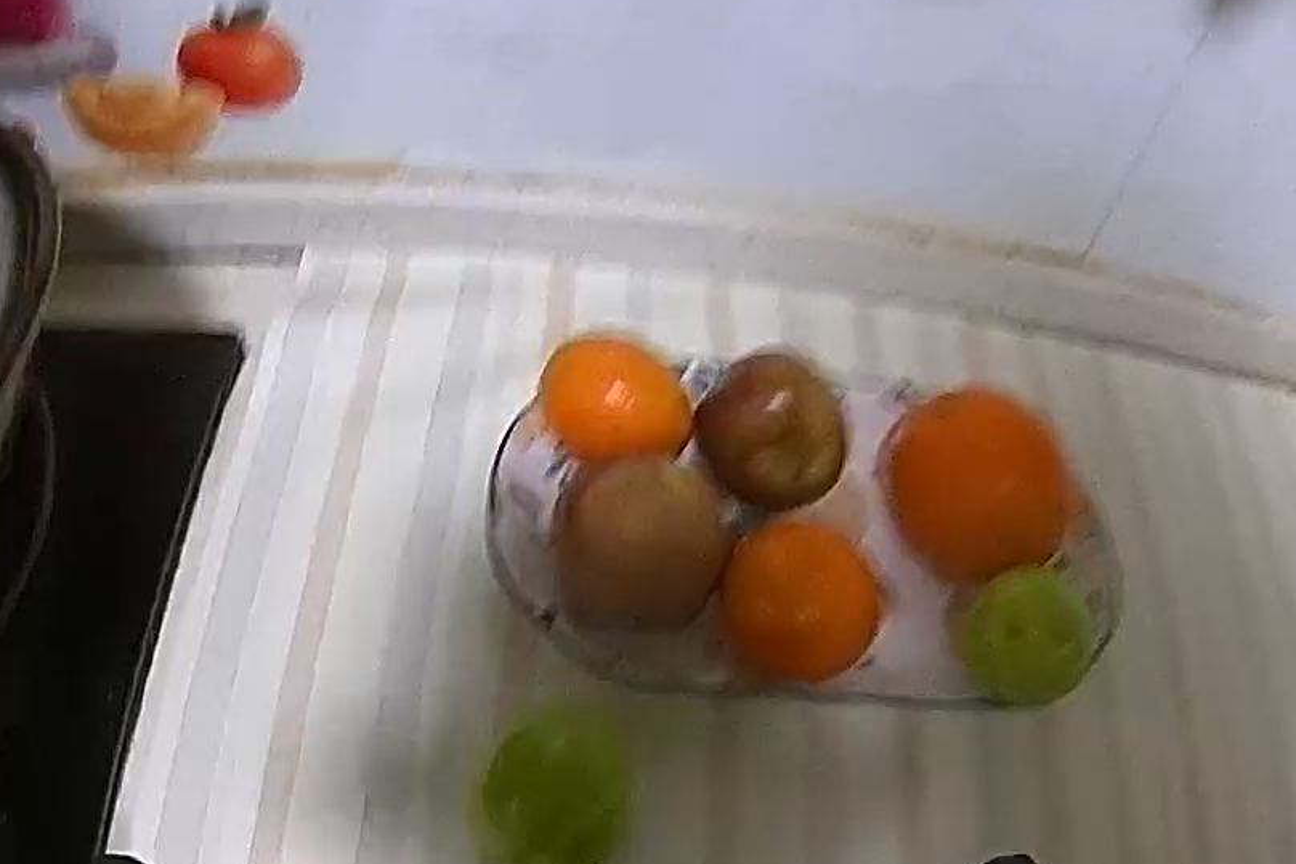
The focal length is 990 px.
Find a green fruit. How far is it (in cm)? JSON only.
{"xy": [555, 789], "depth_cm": 31.6}
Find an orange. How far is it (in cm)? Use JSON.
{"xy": [796, 593], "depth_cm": 34.4}
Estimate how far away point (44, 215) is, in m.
0.284
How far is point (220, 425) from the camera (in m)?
0.433
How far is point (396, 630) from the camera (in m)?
0.388
